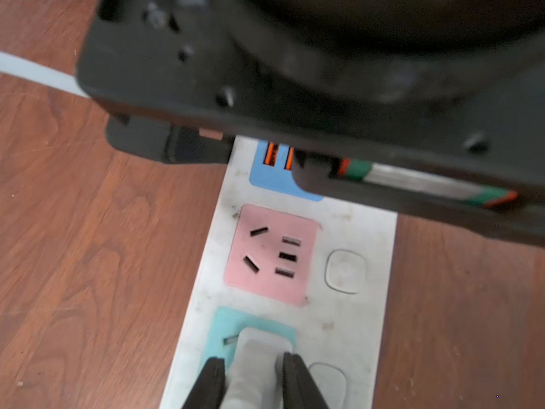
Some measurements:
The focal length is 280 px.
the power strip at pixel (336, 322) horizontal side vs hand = right
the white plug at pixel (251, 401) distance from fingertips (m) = 0.023
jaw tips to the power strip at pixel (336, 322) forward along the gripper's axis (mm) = 19
